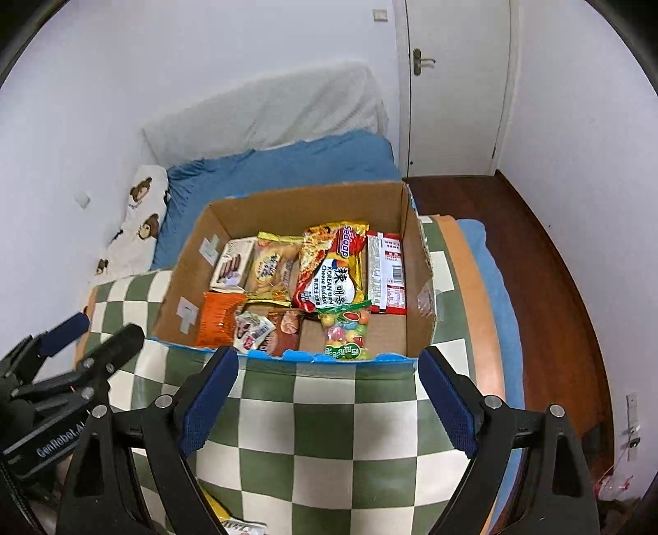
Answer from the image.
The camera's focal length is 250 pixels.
When pixel (x=521, y=305) and the brown packet seen at (x=288, y=329) are compared by distance to the camera, the closer is the brown packet seen at (x=288, y=329).
The vector from the brown packet seen at (x=288, y=329) to pixel (x=396, y=112) has a length of 1.45 m.
From where the picture was taken, the blue bedsheet seen at (x=288, y=165) is about 1.12 m away.
The actual distance between pixel (x=311, y=230) and the candy bag seen at (x=346, y=333) is close to 0.18 m.
In this image, the depth of pixel (x=179, y=127) is roughly 1.12 m.
The picture puts the candy bag seen at (x=346, y=333) at a depth of 0.30 m.
The depth of pixel (x=440, y=345) is 0.29 m.
The 3D distance between the box seen at (x=415, y=264) and pixel (x=418, y=158) comes to 1.53 m.
